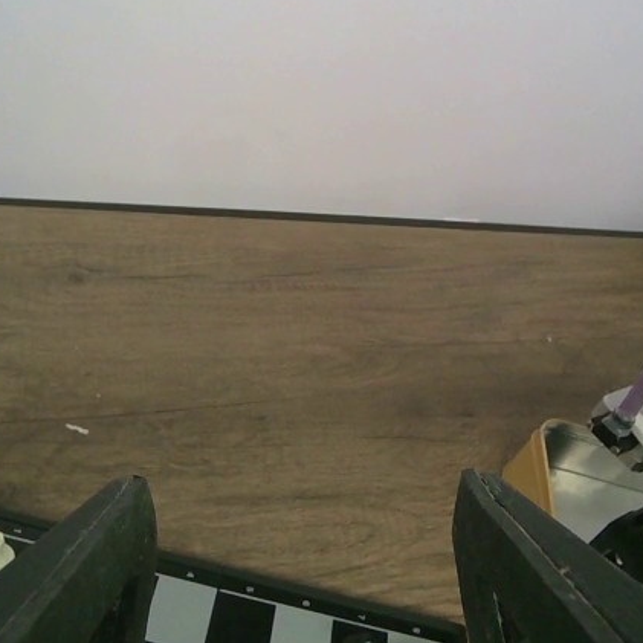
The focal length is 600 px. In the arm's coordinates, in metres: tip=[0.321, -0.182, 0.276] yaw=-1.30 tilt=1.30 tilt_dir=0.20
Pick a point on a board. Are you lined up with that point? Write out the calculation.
Board: at (210, 608)
Going straight down, the gripper lands: below the image
Error right in the image ~ 0.010 m
Error up in the image ~ 0.078 m
Image right, in the arm's axes = (cos(yaw), sin(yaw)) = (cos(-1.30), sin(-1.30)) = (0.267, -0.964)
Image up, in the arm's axes = (-sin(yaw), cos(yaw)) = (0.964, 0.267)
Move = error right * image right + error up * image up = 0.010 * (0.267, -0.964) + 0.078 * (0.964, 0.267) = (0.078, 0.011) m
New position = tip + move = (0.321, -0.182) + (0.078, 0.011) = (0.399, -0.171) m
Distance to move = sqrt(0.078**2 + 0.011**2) = 0.079 m
Lined up (within 0.02 m)? 0.079 >= 0.02, so no
